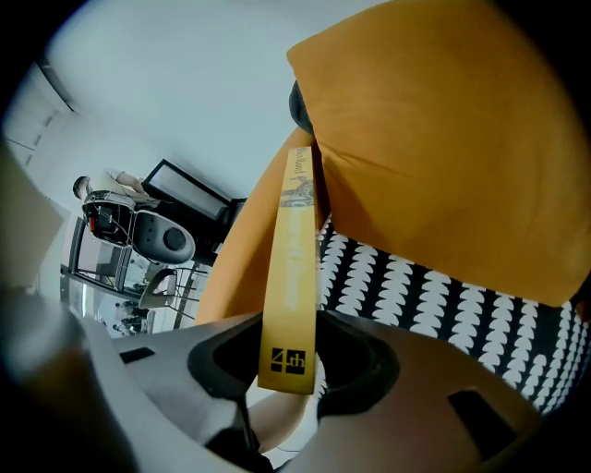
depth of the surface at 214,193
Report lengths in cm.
From the viewpoint of this photo, the surface at 214,193 is 146.6 cm away.

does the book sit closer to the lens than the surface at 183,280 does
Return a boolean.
True

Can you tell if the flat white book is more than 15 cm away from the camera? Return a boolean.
I'd need a view that shows the flat white book, and this one doesn't.

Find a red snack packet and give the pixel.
I don't see the red snack packet anywhere in the frame.

